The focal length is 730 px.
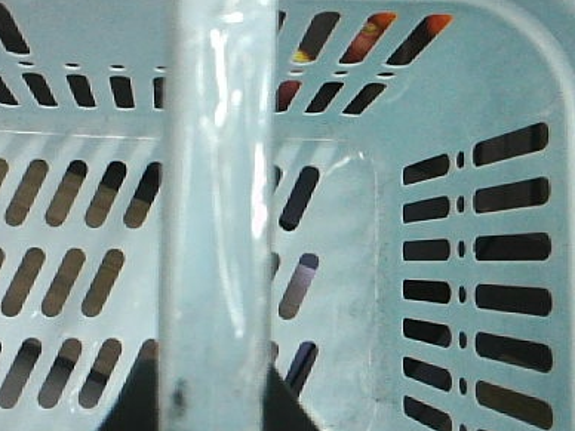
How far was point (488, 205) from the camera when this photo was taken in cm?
26.8

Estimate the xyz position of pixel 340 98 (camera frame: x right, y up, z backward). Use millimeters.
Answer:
(21, 48, -305)

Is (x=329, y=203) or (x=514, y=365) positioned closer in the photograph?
(x=514, y=365)

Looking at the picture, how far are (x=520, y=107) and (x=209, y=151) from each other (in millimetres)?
171

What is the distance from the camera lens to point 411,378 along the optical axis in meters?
0.312

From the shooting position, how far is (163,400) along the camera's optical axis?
0.278 ft

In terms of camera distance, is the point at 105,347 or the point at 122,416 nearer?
the point at 122,416

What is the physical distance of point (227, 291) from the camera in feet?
0.285

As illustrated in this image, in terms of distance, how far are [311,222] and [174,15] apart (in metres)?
0.259

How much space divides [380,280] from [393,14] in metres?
0.134

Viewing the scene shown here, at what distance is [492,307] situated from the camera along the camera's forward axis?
10.37 inches

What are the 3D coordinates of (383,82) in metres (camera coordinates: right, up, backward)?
(0.036, 0.051, -0.286)

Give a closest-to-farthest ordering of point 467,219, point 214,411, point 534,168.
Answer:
1. point 214,411
2. point 534,168
3. point 467,219

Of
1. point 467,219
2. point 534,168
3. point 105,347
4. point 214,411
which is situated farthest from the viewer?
point 105,347

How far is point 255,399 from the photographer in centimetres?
8.7

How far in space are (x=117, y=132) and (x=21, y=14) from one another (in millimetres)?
125

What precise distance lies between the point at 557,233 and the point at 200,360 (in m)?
0.164

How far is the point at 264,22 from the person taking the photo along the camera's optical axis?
9.0 cm

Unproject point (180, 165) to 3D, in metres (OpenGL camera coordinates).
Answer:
(-0.013, 0.006, -0.088)

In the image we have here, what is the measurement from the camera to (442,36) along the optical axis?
0.242 m

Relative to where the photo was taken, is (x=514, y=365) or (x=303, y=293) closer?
(x=514, y=365)

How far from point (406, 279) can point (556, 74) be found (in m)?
0.125

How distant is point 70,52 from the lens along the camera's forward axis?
0.246 meters
